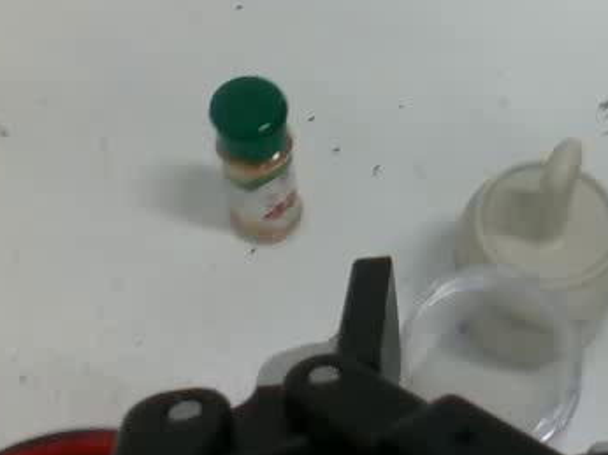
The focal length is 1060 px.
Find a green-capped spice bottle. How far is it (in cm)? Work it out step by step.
Position in the image: (250, 106)
Edge pixels: (224, 164), (290, 154)
Span in pixels = sqrt((290 - 224)^2 + (164 - 154)^2) = 67 px
Real span ≈ 3.1 cm
Distance = focal length * real span / span in pixels = 1060 * 3.1 / 67 = 49.0 cm
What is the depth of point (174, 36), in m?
0.640
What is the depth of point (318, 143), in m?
0.603
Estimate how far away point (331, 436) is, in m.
0.127
